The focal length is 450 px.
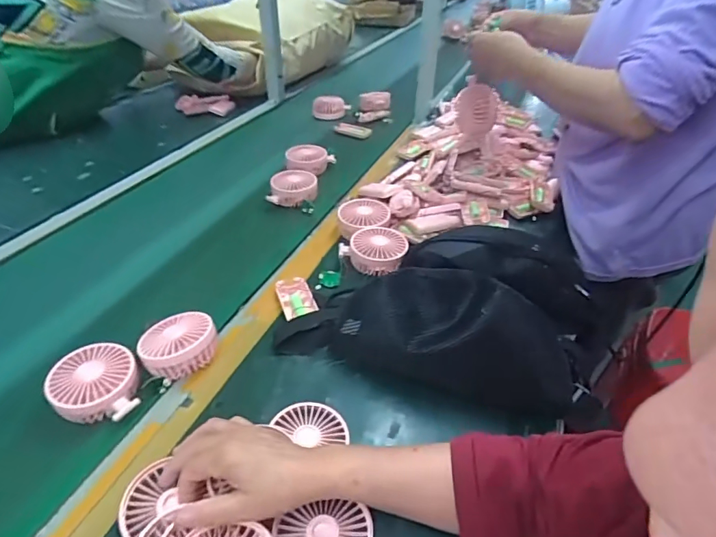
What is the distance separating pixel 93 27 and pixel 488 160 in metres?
0.89

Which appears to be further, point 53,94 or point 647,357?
point 53,94

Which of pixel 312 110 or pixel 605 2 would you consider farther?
pixel 312 110

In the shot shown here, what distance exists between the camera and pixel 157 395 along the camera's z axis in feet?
1.70

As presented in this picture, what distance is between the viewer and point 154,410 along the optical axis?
1.662ft

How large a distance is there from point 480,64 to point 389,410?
556 mm

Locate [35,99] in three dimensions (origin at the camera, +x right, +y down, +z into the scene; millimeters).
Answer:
(-750, -392, 1049)

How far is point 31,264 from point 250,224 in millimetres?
349

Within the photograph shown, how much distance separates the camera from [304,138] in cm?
114.0

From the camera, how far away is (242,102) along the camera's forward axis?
1.21m

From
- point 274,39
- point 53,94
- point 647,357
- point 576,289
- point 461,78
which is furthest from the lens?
point 461,78

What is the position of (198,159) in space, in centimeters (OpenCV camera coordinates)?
(-35.2, -23.9, 99.4)

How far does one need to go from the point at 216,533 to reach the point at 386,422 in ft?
0.70

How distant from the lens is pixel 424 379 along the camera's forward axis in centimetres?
53.4

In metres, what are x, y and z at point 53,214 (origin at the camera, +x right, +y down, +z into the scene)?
(-0.538, -0.095, 0.799)

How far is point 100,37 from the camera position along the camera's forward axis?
0.99m

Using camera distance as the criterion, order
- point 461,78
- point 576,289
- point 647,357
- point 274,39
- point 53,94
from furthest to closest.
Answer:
1. point 461,78
2. point 274,39
3. point 53,94
4. point 647,357
5. point 576,289

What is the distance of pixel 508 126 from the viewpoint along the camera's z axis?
1.03 metres

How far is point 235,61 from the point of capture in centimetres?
115.2

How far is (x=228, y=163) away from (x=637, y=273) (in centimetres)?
84.2

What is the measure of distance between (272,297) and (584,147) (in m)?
0.54

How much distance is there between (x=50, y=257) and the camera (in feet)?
2.44
